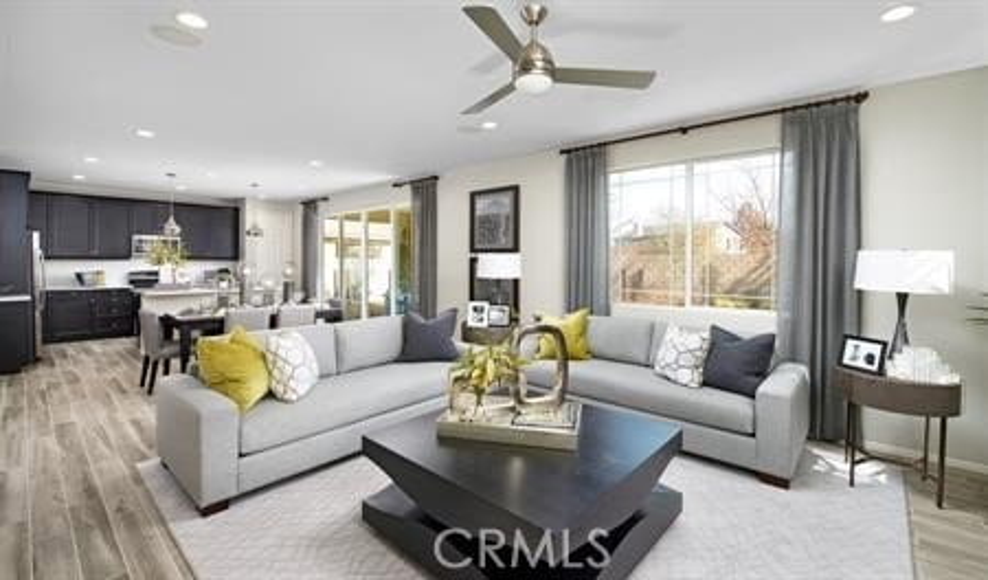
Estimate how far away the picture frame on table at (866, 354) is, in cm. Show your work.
Opposite edges: (840, 350), (886, 358)
Real size: about 29.1 cm
Size in pixels = sqrt((886 - 840)^2 + (358 - 350)^2) = 47 px
Focal length: about 480 px
Depth = focal length * real size / size in pixels = 480 * 29.1 / 47 = 297.2 cm
